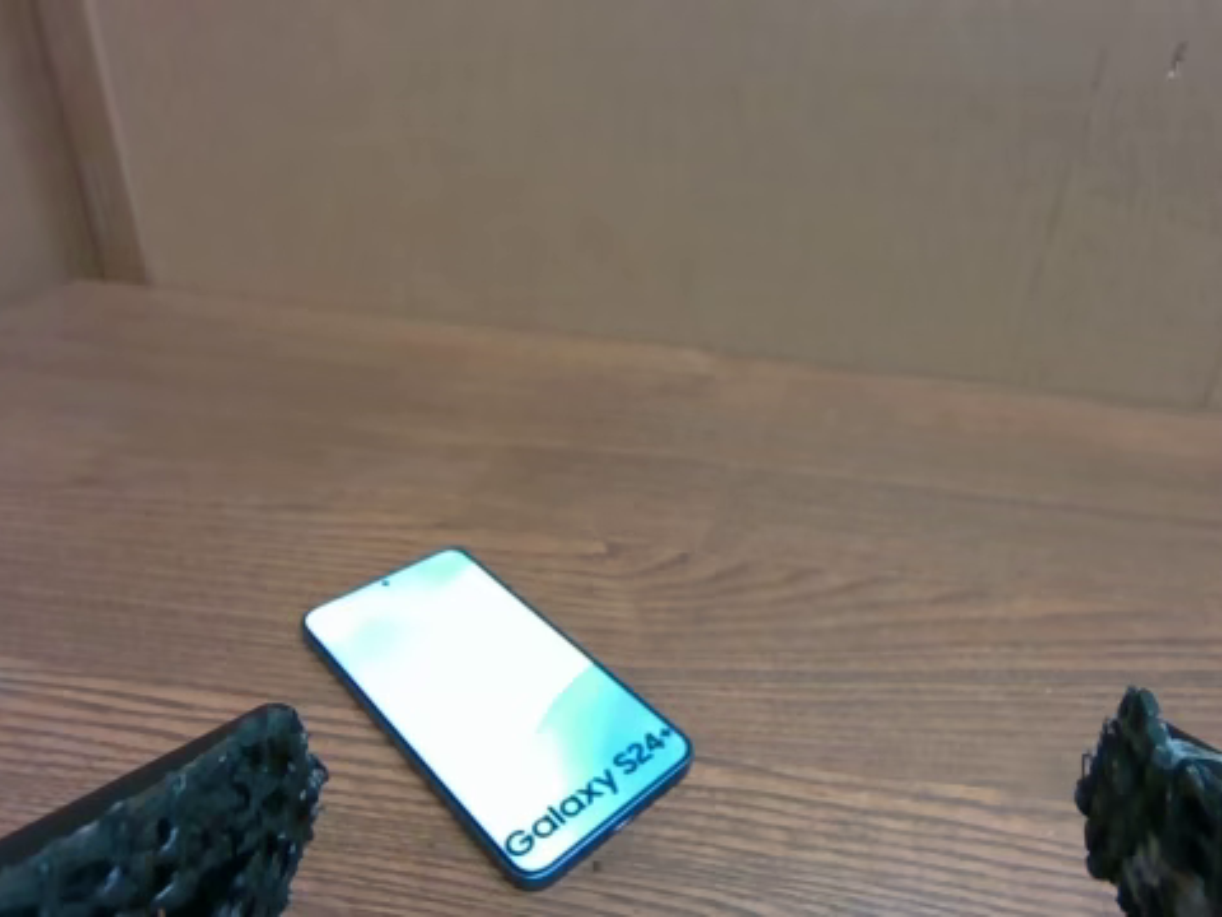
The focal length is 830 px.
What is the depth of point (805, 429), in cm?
53.0
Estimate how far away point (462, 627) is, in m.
0.335
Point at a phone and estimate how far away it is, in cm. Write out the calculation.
Location: (548, 752)
Endpoints: (414, 762), (565, 637)
Size in pixels = √((565 - 414)² + (762 - 637)²) = 196 px
Physical size ≈ 7.3 cm
Distance = focal length × physical size / size in pixels = 830 × 7.3 / 196 = 30.9 cm
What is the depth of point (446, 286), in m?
0.613
